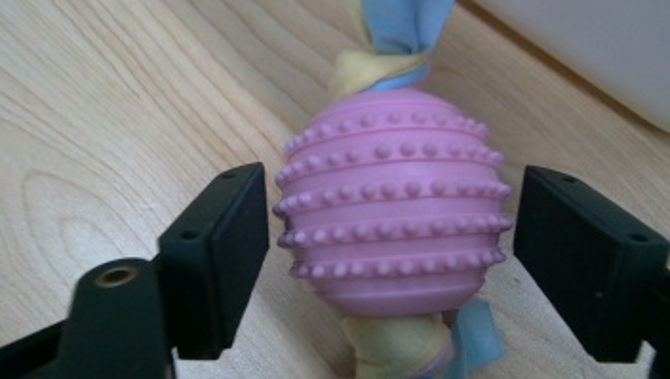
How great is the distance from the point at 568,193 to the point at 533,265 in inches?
0.75

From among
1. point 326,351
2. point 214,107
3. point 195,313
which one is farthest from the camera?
point 214,107

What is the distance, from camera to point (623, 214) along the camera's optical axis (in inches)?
2.85

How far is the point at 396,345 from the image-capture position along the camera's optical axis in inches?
3.08

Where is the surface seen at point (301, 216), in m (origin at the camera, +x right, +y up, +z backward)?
(-0.006, -0.005, -0.080)

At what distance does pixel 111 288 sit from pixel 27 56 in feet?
0.45

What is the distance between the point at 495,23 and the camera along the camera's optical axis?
149 mm

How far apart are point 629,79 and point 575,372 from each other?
8.9 centimetres

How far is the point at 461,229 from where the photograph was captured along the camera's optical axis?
0.234 ft

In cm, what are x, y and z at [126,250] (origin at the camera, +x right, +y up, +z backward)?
(-6.6, -1.9, -13.5)

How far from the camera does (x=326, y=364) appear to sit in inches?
4.84

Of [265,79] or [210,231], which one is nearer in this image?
[210,231]

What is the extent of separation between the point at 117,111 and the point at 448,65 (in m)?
0.12

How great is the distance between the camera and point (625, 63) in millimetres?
116

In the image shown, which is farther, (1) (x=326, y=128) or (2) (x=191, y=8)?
(2) (x=191, y=8)

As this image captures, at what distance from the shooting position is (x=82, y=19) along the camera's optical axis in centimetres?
15.9

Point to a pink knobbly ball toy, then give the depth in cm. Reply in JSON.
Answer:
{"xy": [394, 202], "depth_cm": 7.2}

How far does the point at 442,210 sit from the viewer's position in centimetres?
7.2
